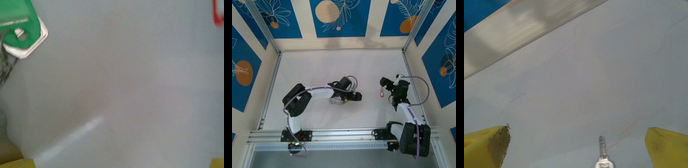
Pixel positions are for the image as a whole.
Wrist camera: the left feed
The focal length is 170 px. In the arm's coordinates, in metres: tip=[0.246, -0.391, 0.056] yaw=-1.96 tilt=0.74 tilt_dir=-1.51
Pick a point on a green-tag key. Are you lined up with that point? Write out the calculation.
Green-tag key: pixel (16, 17)
Spot straight below the gripper: (89, 146)
Gap right in the image ≈ -0.039 m
Gap up in the image ≈ 0.077 m
Image right, in the arm's axes = (cos(yaw), sin(yaw)) = (cos(-1.96), sin(-1.96)) = (-0.379, -0.925)
Image up, in the arm's axes = (-sin(yaw), cos(yaw)) = (0.925, -0.379)
Move = gap right × image right + gap up × image up = -0.039 × (-0.379, -0.925) + 0.077 × (0.925, -0.379) = (0.086, 0.007) m
Goal = tip + move = (0.246, -0.391) + (0.086, 0.007) = (0.332, -0.384) m
Distance to move = √(0.086² + 0.007²) = 0.086 m
Lined up (within 0.02 m)? 0.086 ≥ 0.02, so no
